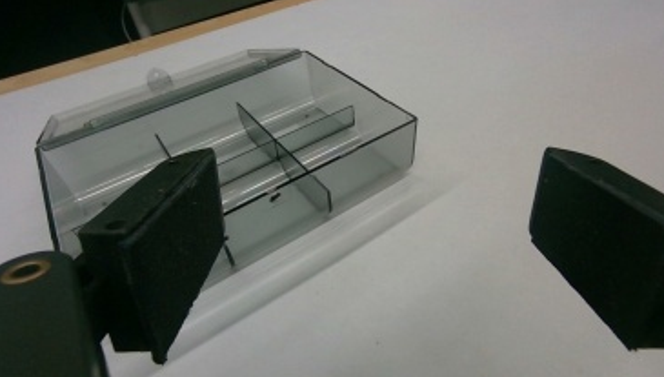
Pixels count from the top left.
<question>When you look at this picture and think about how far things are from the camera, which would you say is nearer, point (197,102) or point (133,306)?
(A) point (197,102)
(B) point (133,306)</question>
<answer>(B) point (133,306)</answer>
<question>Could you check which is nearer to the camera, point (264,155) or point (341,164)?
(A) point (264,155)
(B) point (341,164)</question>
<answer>(B) point (341,164)</answer>
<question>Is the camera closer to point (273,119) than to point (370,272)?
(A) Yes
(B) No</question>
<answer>(B) No</answer>
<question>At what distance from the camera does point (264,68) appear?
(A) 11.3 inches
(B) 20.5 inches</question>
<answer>(A) 11.3 inches</answer>
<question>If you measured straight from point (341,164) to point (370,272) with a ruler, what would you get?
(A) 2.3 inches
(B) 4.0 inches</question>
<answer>(A) 2.3 inches</answer>
